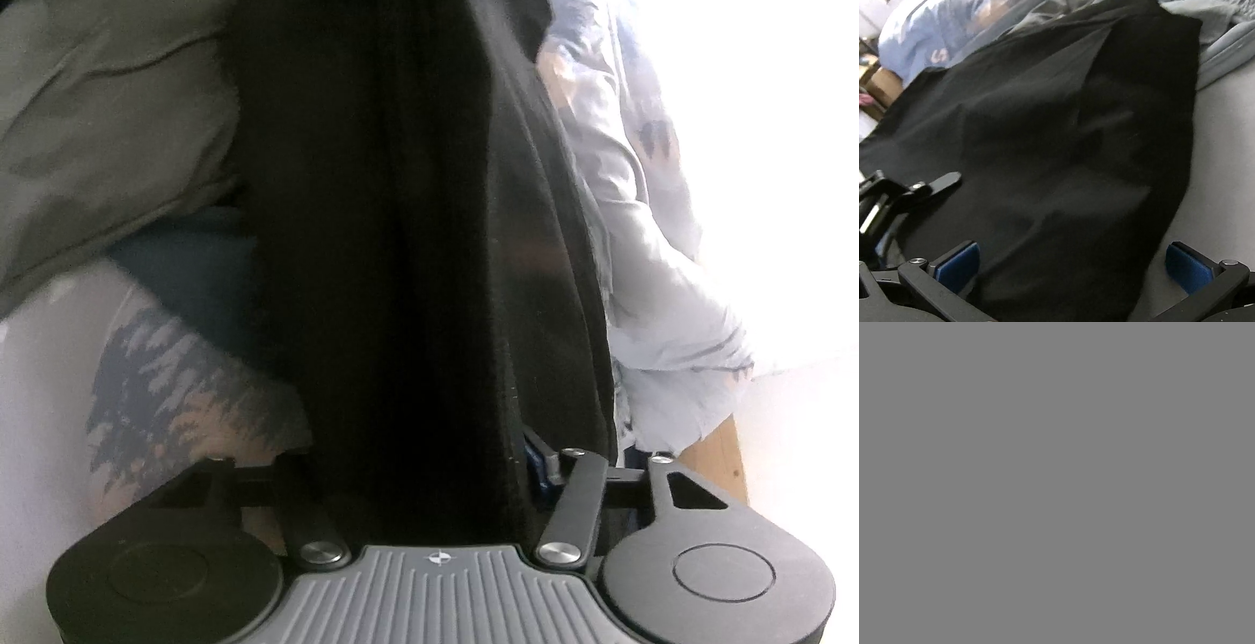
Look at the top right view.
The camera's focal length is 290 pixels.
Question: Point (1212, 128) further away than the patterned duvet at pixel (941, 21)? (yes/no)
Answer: no

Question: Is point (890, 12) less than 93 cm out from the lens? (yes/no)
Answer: no

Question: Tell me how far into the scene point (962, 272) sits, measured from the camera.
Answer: Approximately 0.111 m.

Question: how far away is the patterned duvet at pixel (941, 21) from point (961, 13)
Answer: The distance is about 0.074 m.

